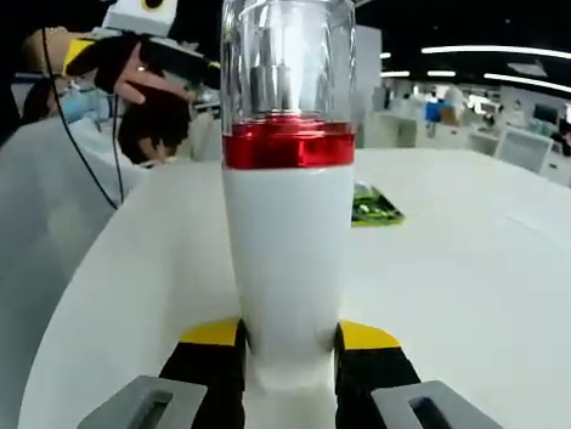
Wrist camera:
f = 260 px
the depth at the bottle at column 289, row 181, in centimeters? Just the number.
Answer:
6.5
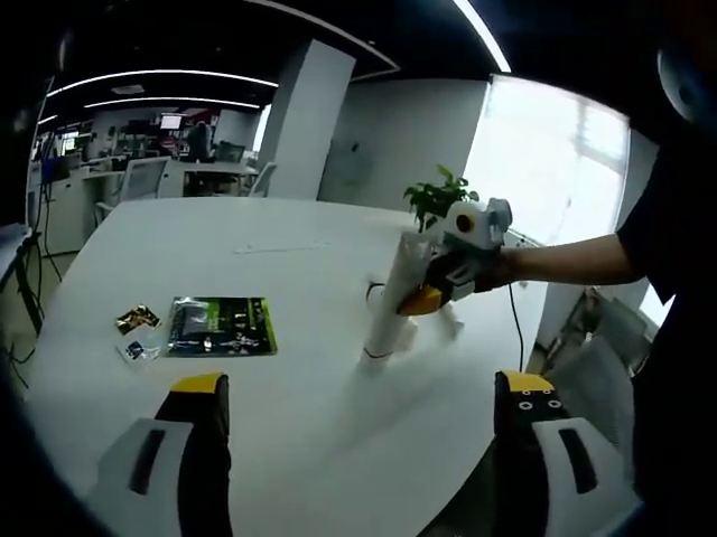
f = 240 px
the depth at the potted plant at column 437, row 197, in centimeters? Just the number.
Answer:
102.2
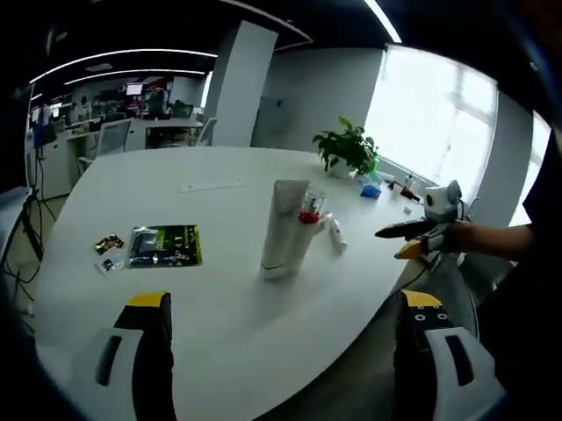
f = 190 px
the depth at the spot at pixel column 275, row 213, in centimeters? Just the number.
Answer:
25.3
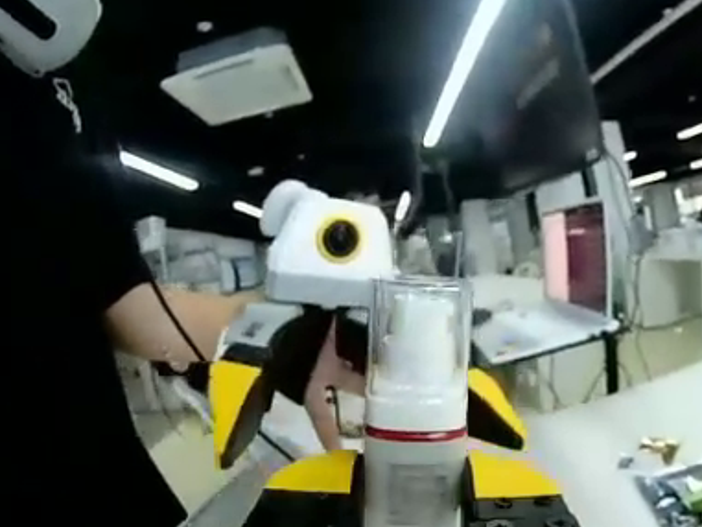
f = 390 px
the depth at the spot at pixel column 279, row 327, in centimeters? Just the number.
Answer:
20.3
